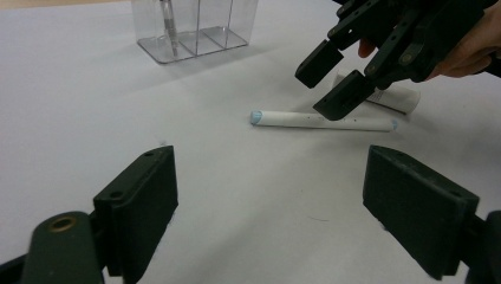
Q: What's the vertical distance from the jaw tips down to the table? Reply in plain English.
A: The drop is 6.4 centimetres.
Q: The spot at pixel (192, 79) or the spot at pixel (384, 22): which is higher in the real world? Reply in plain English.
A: It's the spot at pixel (384, 22).
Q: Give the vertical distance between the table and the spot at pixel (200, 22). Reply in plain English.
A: Its height is 4.0 centimetres.
